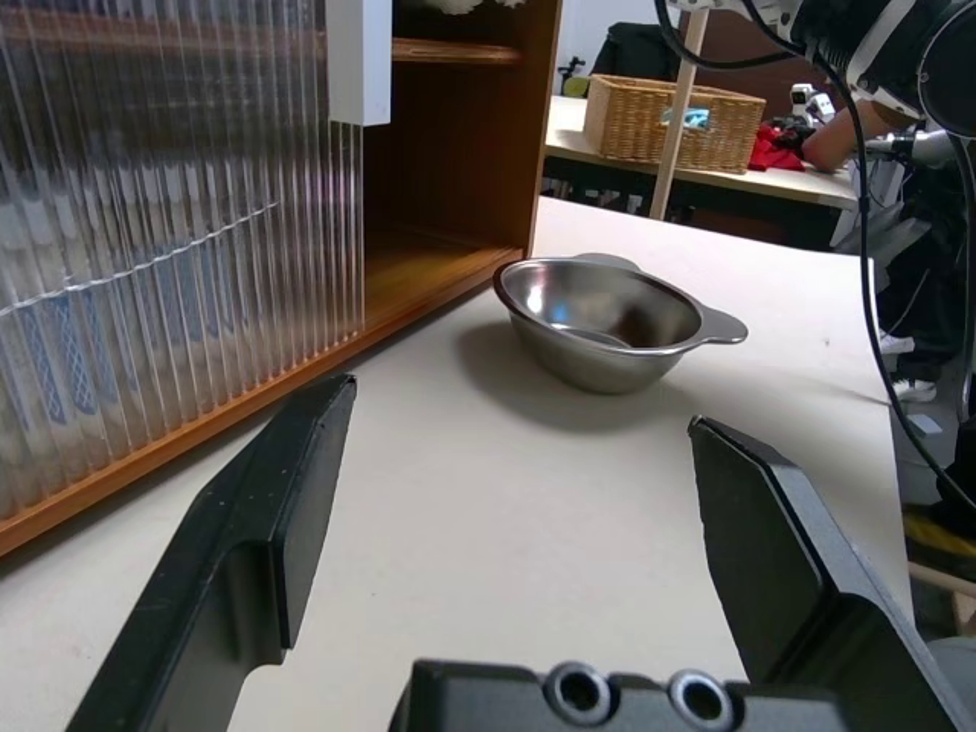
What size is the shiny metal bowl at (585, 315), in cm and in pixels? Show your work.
True size ≈ 12.4 cm
Edge pixels: (499, 270), (676, 362)
Apparent size = sqrt((676 - 499)^2 + (362 - 270)^2) = 199 px
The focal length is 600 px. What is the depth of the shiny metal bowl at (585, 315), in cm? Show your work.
Distance = focal length * true size / apparent size = 600 * 12.4 / 199 = 37.4 cm
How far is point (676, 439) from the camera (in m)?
0.320
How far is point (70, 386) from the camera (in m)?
0.206
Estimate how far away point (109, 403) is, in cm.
21.9
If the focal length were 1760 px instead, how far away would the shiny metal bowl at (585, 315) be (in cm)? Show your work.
Distance = focal length * true size / apparent size = 1760 * 12.4 / 199 = 109.7 cm
